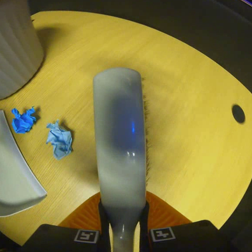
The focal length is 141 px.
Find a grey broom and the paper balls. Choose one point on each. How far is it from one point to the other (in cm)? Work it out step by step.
Grey broom: pixel (120, 136), depth: about 9.7 cm
Paper balls: pixel (23, 121), depth: about 19.8 cm
Difference across the image: about 16.5 cm
Depth difference = 19.8 - 9.7 = 10.1 cm
Total distance = sqrt(difference across the image^2 + depth difference^2) = sqrt(16.5^2 + 10.1^2) = 19.3 cm
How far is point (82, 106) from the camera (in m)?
0.22
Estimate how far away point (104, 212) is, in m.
0.10
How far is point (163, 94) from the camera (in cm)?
23.1
